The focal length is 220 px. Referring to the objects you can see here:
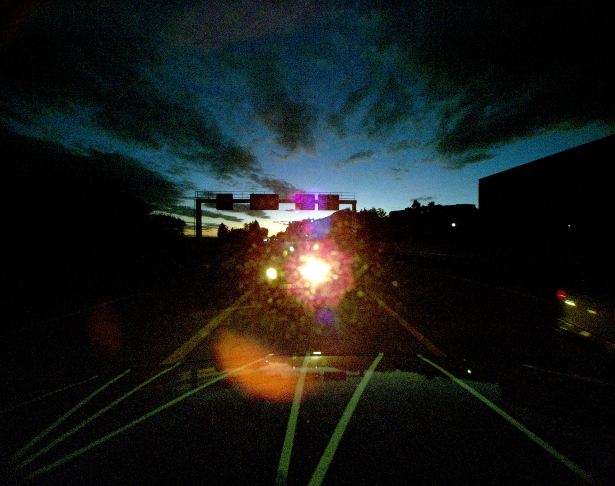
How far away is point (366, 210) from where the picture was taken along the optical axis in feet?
206

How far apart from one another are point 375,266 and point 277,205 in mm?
20995

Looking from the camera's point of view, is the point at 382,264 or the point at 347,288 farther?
the point at 382,264

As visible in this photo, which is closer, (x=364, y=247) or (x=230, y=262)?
(x=230, y=262)

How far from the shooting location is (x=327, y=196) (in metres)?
29.7

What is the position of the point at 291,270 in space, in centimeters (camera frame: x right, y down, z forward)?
(-44, 65, 563)

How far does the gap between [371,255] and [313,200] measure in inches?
544

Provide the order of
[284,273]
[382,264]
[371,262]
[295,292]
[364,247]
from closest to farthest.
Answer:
[295,292], [284,273], [382,264], [371,262], [364,247]

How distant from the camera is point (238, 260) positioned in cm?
1941

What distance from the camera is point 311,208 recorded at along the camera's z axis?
30.7 meters

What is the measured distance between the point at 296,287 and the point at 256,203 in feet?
87.7

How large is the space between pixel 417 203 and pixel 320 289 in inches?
2551

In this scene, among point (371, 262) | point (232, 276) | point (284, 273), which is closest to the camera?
point (284, 273)

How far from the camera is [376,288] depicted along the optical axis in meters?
7.06

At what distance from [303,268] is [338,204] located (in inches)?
1010

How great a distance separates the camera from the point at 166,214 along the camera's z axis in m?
26.1

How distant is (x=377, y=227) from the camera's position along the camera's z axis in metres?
57.9

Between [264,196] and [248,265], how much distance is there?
55.7ft

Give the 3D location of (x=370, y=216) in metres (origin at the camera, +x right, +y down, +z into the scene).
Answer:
(16.49, -7.67, 58.03)

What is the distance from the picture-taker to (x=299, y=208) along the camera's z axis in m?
30.5

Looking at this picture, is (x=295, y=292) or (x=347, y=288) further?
(x=347, y=288)

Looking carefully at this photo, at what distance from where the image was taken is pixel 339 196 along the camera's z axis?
30727 millimetres

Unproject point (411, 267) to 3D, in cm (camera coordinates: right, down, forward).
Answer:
(551, 116, 1163)
